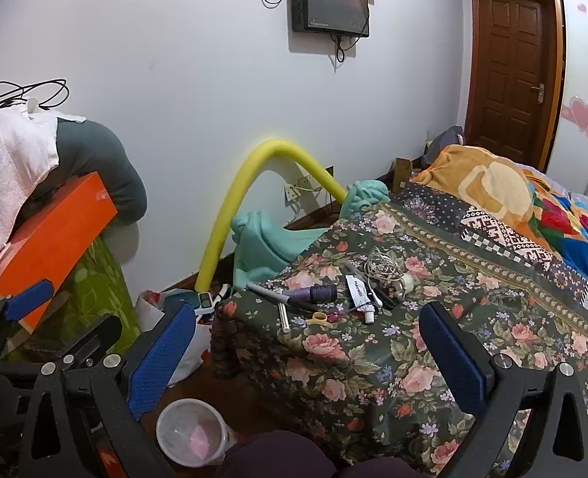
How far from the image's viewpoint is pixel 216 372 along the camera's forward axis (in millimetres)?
562

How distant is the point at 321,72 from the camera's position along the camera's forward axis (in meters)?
0.99

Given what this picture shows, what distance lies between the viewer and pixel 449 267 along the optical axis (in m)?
0.47

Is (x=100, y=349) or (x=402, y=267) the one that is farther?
(x=402, y=267)

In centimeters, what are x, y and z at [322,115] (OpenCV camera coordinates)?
(12.9, -56.4, 111.9)

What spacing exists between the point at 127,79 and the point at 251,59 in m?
0.44

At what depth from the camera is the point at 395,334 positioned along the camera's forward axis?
343 mm

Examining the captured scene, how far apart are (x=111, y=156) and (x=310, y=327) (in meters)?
0.54

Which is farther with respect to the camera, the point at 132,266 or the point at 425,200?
the point at 132,266

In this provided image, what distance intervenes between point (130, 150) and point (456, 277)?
92.6 cm

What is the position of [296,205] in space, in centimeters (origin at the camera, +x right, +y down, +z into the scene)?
(1.3, -15.9, 127.5)

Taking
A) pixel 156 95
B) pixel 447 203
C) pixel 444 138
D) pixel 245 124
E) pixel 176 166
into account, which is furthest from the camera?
pixel 444 138

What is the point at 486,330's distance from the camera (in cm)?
34.6

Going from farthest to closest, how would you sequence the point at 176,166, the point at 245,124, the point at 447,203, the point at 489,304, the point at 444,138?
the point at 444,138 → the point at 245,124 → the point at 176,166 → the point at 447,203 → the point at 489,304

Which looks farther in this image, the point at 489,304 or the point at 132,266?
the point at 132,266

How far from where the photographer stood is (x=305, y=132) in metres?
1.10

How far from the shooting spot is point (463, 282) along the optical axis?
42.7 centimetres

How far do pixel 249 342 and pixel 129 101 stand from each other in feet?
2.41

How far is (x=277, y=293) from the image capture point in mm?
418

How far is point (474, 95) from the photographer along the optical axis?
1.95 meters

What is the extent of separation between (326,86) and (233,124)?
48.5 cm

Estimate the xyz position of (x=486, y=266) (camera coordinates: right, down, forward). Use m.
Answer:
(0.409, 0.062, 0.455)

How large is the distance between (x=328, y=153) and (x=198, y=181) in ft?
2.21
